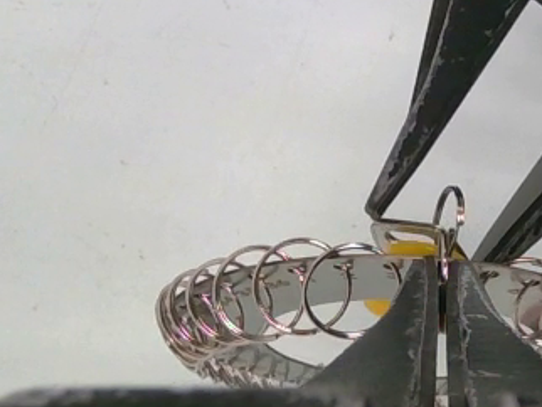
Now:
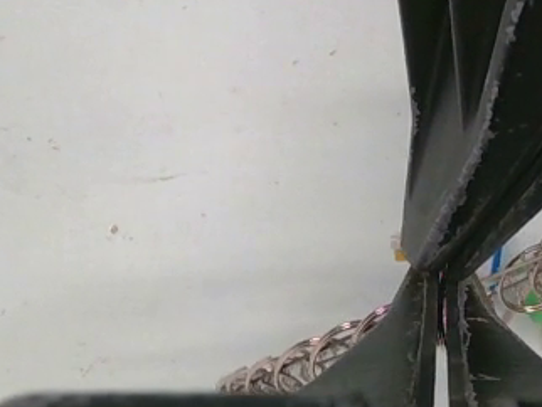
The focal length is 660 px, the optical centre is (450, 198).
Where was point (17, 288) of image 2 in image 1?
[70, 369]
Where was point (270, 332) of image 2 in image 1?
out of view
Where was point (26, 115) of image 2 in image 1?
[123, 226]
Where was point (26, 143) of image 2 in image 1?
[116, 249]
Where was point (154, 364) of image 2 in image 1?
out of view
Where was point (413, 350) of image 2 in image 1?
on the gripper
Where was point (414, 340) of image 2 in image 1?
on the gripper
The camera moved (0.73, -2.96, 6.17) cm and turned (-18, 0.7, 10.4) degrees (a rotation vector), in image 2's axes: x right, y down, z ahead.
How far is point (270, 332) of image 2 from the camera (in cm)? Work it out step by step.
Same point in image 1: out of view, so can't triangulate
Depth by eye ≈ 32.5 cm
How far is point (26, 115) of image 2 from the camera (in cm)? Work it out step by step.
Same point in image 1: (123, 226)
Lens distortion: too large to triangulate
Depth by eye ≈ 35.7 cm
